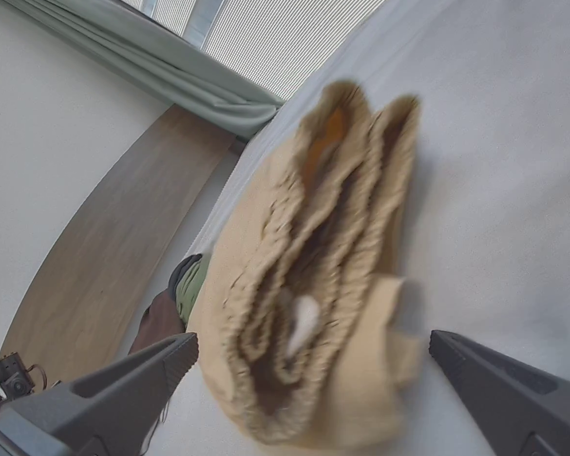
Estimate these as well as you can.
Find the distance between the spot at pixel (431, 153) and the camera. Measure in cm.
12.3
Relative to the camera, is the spot at pixel (131, 196) nearer than the spot at pixel (456, 205)? Answer yes or no.
No
Find the distance between the spot at pixel (413, 3) and the camera. Measure in cm.
30.7
Estimate the distance between the camera and the spot at pixel (89, 110). Measure in cm.
101.3
How distant is the spot at pixel (229, 12) from the spot at pixel (259, 56) (cm)?
26.6
